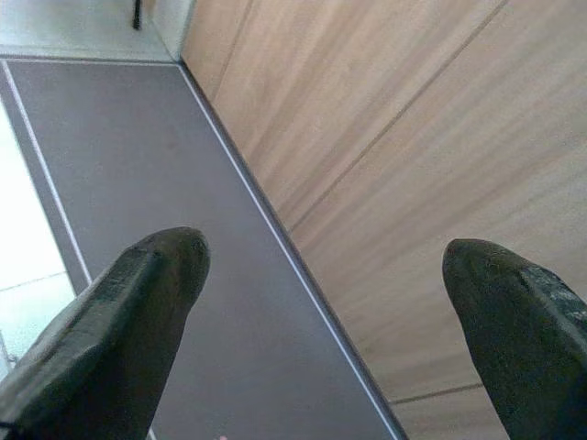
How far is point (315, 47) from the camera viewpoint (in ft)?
2.386

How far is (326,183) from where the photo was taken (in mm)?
809

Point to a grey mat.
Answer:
(118,157)

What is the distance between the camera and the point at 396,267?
2.362 feet

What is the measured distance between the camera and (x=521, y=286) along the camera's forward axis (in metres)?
0.071

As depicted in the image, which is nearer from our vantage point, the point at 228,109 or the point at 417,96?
the point at 417,96

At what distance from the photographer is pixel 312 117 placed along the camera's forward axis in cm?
78.9

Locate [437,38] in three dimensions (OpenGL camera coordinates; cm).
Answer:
(20.8, 25.7, -53.8)

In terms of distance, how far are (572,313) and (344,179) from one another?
27.96 inches

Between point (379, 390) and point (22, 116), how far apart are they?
3.420 feet

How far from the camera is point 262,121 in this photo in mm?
922

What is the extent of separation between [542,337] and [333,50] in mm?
713

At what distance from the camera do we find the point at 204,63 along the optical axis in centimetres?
104.4

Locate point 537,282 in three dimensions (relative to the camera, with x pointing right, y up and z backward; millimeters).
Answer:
(46, -13, -70)

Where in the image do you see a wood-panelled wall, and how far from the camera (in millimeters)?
[412, 137], 614 millimeters

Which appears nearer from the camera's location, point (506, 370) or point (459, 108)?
point (506, 370)

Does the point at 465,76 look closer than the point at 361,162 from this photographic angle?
Yes

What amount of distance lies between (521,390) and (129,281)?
2.96 inches

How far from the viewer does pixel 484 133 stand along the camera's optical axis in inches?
20.62
